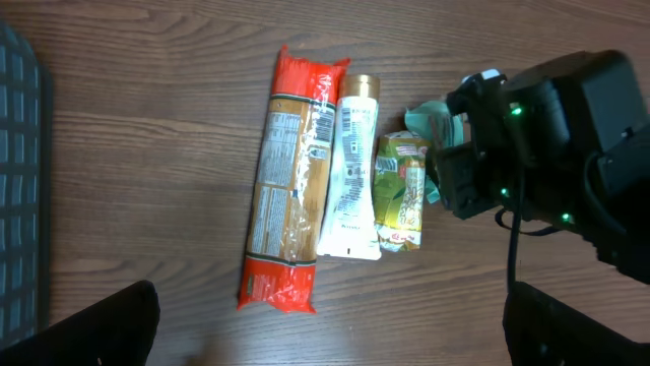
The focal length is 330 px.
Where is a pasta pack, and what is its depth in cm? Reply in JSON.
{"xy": [289, 183], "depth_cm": 36.3}
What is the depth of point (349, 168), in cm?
37.9
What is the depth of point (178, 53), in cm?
37.7
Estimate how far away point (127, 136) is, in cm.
36.8
